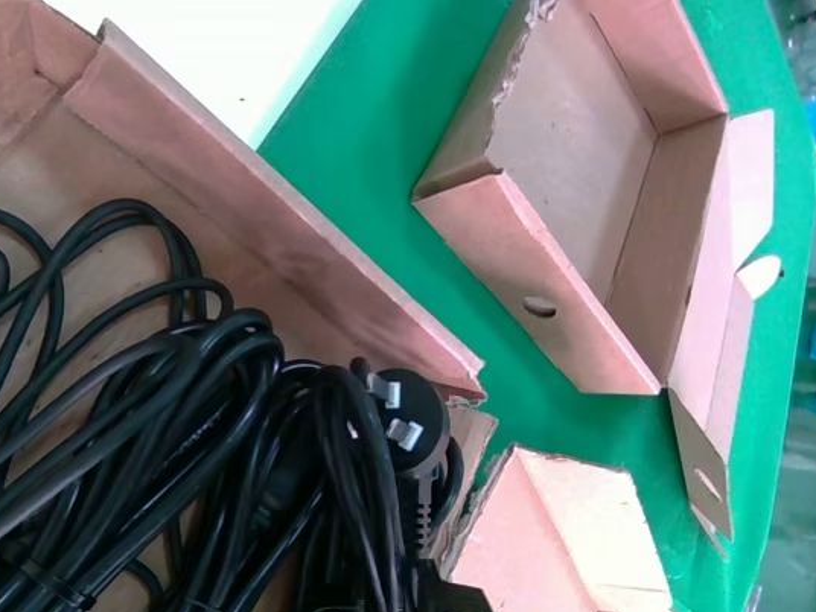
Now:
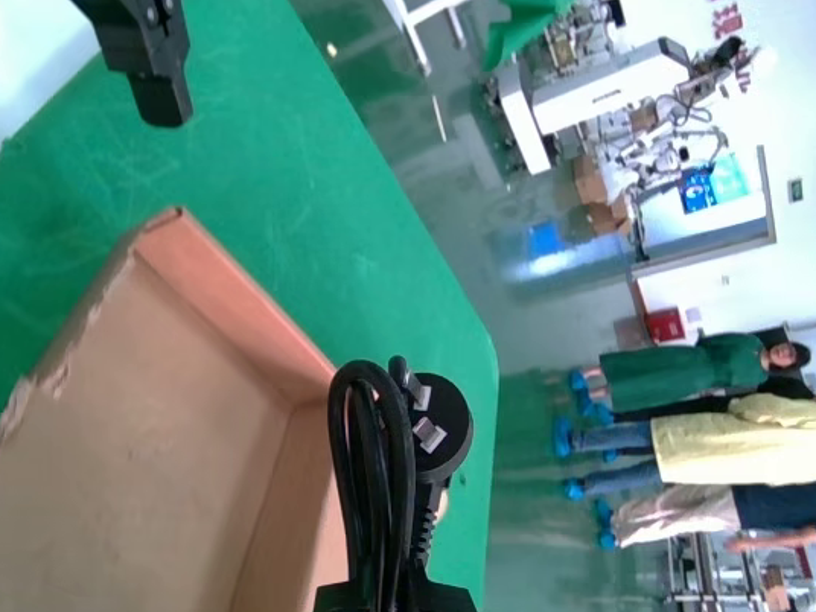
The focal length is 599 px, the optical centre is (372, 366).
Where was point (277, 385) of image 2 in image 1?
[648, 110]
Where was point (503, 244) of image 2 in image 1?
hidden
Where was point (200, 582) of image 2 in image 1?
[594, 249]
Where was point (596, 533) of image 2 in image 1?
out of view
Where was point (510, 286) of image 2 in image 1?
hidden
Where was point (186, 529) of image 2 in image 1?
[586, 202]
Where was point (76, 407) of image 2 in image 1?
[522, 69]
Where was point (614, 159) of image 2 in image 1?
out of view
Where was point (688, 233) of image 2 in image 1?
out of view
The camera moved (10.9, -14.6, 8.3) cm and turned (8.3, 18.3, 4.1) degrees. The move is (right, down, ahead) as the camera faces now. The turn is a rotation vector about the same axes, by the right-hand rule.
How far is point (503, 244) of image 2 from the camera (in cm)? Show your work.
Match in image 1: hidden, so can't triangulate
Depth ≈ 343.6 cm
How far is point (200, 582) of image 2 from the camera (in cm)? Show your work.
Match in image 1: (594, 249)
Lens distortion: small
Corrected for the turn = (594, 249) rotated by (-8.3, -18.3, -4.1) degrees = (386, 334)
Disparity in y = 334 - 582 = -248 px
Pixels from centre = 334 - 366 = -32 px
Depth = (focal length · move down - pixels from centre · move ahead) / disparity = (599 · (-14.6) - (-32) · 8.3) / (-248) = (-8745.4 - (-265.6)) / (-248) = -8479.8 / (-248) = 34.2 cm
